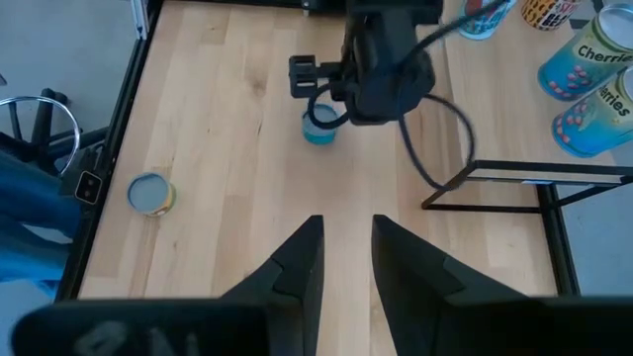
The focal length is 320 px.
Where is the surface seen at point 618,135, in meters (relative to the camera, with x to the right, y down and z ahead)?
(0.336, -0.043, 0.347)

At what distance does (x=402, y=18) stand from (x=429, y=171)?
329mm

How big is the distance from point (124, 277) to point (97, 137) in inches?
43.03

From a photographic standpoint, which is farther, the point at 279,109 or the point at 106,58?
the point at 106,58

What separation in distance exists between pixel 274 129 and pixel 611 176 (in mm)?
467

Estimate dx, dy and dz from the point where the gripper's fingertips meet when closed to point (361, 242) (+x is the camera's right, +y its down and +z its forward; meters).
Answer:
(0.061, 0.087, 0.389)

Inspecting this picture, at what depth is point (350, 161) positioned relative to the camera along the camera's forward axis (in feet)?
1.787

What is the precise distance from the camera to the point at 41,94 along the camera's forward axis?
4.843ft

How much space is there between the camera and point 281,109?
57.6cm

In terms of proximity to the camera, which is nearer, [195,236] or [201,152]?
[195,236]

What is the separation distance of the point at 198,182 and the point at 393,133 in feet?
1.135

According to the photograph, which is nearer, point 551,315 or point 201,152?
point 551,315

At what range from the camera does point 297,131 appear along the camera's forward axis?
562 mm

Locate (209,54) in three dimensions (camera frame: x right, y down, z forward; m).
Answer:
(-0.207, -0.233, 0.613)

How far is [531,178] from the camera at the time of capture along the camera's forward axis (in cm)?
37.3

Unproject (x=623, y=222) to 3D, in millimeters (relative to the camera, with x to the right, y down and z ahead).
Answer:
(1397, 218, 1424)

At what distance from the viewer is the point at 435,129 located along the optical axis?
1.878ft

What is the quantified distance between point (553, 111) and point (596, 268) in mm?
1372

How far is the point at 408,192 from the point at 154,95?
48.5 cm

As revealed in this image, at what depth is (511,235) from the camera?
1.668 feet

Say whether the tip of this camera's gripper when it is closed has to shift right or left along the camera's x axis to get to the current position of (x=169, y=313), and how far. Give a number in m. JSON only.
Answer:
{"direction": "left", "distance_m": 0.026}

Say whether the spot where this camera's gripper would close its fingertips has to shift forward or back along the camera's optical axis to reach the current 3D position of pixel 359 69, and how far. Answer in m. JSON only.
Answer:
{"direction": "forward", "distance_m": 0.169}

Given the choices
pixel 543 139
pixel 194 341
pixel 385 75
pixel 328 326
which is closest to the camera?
pixel 194 341

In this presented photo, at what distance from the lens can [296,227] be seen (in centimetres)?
50.2

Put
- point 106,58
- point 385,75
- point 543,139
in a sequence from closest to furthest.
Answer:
1. point 385,75
2. point 543,139
3. point 106,58

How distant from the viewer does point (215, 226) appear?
19.64 inches

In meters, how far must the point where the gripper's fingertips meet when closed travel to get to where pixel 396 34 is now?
0.210
